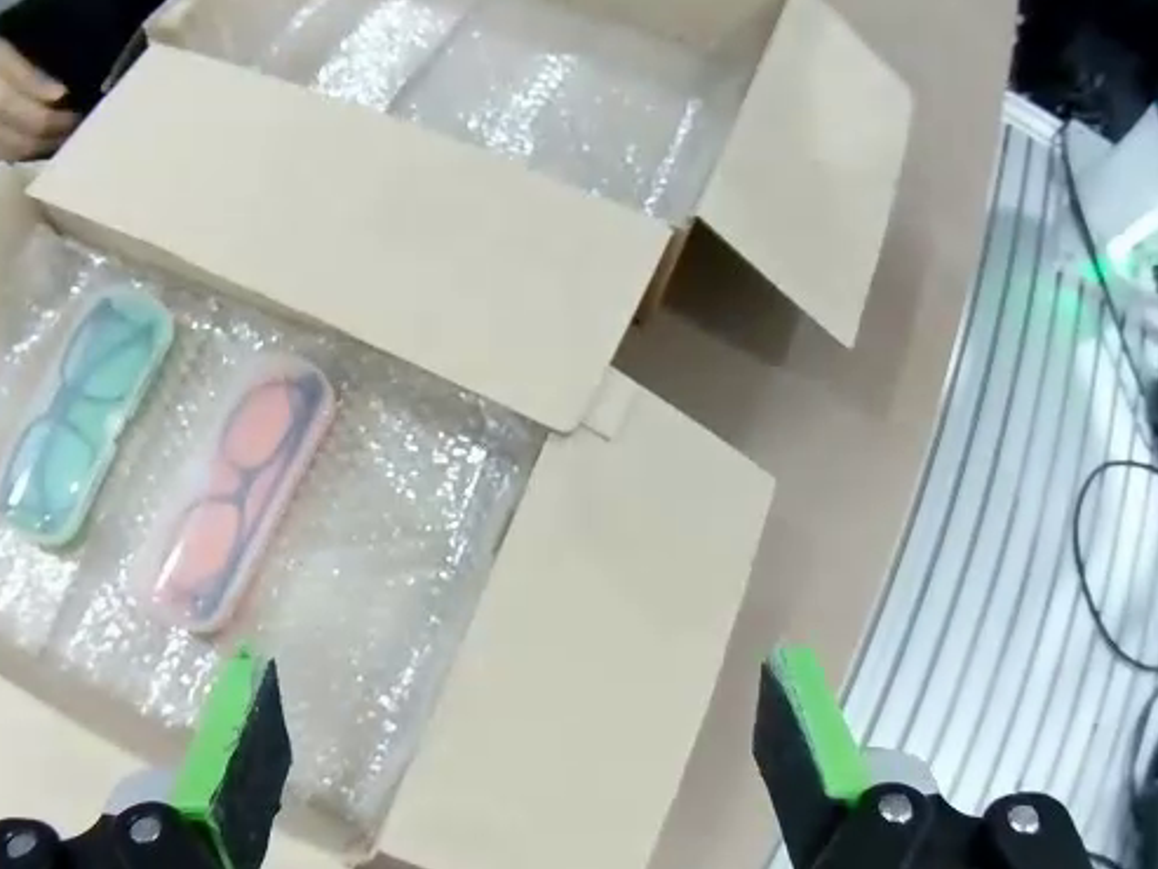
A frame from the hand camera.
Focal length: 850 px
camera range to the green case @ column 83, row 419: 44.5 cm.
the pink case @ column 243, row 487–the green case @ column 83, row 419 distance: 10.1 cm.
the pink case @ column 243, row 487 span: 16.2 cm.
